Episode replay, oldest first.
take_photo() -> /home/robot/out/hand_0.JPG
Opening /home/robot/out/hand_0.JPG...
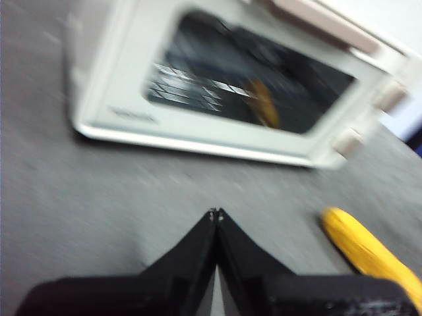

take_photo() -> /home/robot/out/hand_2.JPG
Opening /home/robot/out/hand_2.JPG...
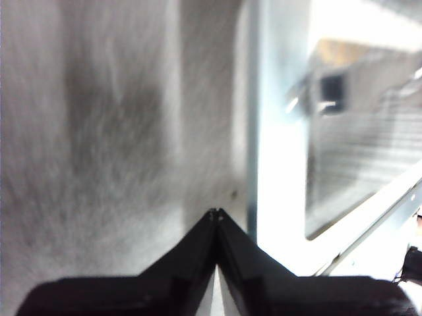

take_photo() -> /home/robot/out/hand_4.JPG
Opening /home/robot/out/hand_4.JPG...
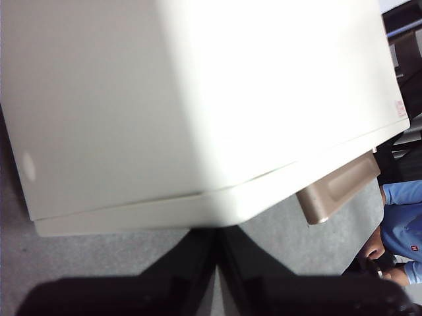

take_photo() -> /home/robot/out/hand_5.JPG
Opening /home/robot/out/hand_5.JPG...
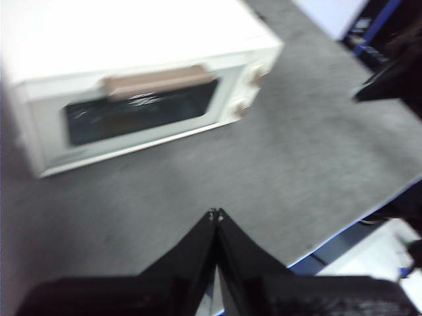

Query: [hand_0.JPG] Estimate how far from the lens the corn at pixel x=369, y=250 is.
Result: 0.318 m.
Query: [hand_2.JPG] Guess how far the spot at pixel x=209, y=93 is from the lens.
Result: 0.141 m.
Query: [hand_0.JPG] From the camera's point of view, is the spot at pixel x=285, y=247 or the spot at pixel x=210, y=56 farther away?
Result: The spot at pixel x=285, y=247.
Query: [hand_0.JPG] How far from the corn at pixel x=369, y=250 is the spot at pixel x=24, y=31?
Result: 0.472 m.
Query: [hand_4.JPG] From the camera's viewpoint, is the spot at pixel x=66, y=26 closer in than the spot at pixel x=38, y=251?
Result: Yes.
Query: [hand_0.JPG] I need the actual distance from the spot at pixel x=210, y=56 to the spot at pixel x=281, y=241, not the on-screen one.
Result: 0.196 m.
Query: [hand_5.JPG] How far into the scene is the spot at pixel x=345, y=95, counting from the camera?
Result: 0.804 m.
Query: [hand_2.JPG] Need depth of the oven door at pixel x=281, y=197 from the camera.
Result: 0.194 m.
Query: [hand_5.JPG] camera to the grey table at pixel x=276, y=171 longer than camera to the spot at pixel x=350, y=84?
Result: No.
